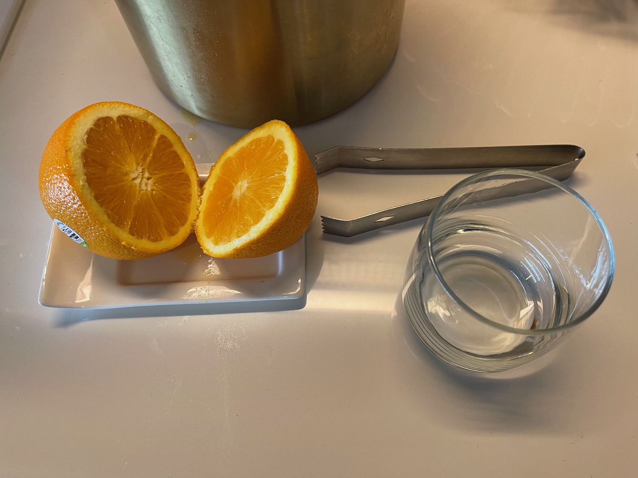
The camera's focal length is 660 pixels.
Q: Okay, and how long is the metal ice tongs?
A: approx. 0.143 meters
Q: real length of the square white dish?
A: approx. 0.128 meters
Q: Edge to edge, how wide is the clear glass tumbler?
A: approx. 0.087 meters
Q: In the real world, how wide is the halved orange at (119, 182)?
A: approx. 0.079 meters
